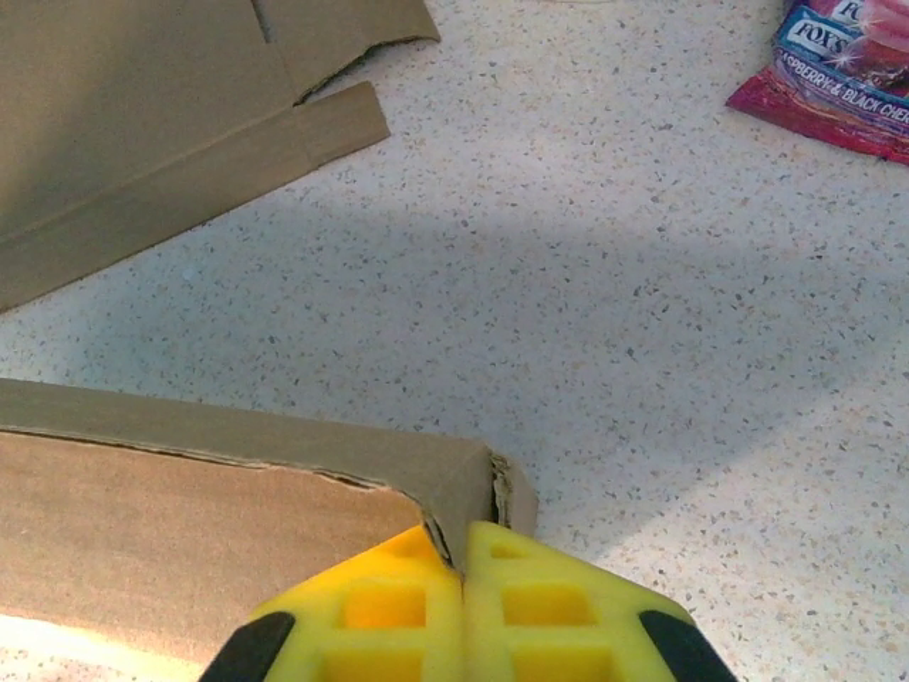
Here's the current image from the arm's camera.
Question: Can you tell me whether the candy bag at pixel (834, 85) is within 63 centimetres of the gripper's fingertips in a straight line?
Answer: yes

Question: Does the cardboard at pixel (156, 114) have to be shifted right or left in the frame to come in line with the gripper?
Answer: right

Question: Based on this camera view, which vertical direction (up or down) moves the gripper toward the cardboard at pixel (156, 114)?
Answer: up

